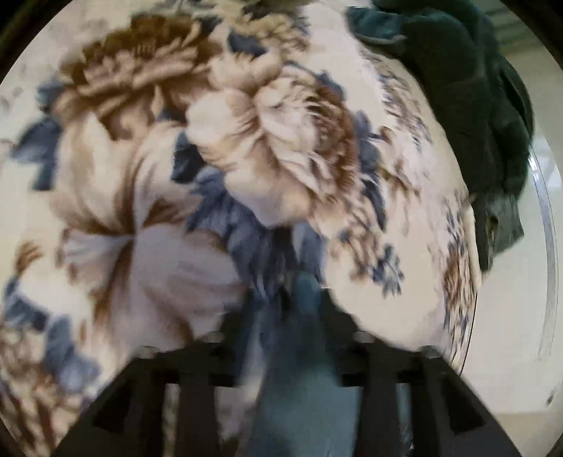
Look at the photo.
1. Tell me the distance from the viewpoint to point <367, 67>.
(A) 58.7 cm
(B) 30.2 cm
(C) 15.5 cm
B
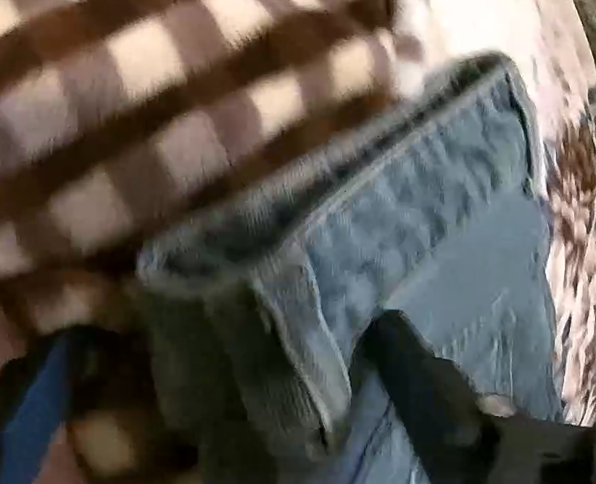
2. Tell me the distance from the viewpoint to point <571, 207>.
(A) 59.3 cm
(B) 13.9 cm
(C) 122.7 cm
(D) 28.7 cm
D
